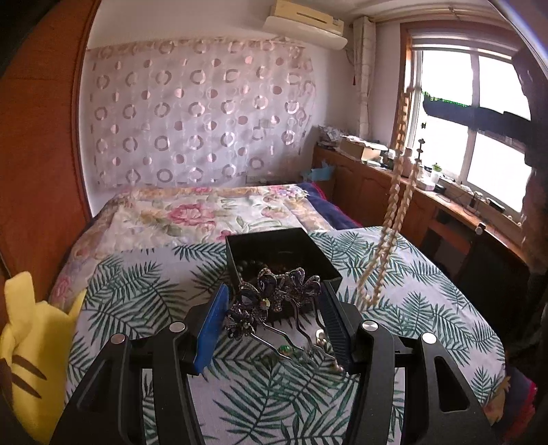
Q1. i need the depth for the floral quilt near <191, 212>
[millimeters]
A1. Approx. 1087mm

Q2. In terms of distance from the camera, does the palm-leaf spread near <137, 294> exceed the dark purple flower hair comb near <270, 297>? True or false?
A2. True

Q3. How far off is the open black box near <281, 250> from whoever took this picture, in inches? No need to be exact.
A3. Approx. 14in

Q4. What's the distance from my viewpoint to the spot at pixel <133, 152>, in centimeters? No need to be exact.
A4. Approx. 155cm

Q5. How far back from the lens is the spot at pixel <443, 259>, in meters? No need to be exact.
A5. Approx. 1.29m

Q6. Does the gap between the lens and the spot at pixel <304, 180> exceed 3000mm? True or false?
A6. False

